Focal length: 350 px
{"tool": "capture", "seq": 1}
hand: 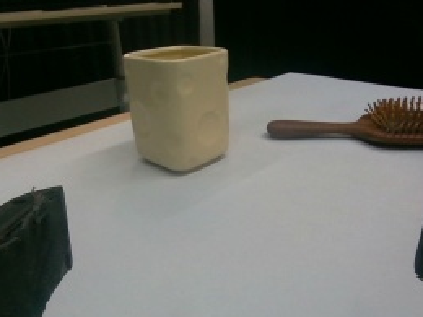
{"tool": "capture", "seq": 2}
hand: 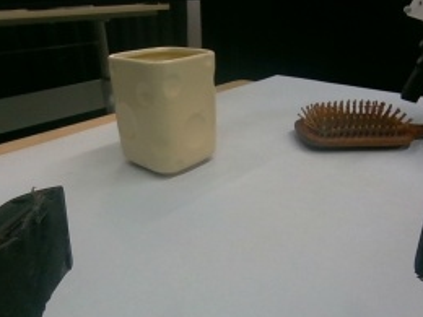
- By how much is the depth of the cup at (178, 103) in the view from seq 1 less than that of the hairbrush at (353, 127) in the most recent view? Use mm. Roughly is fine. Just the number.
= 82
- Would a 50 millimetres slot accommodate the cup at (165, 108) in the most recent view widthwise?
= no
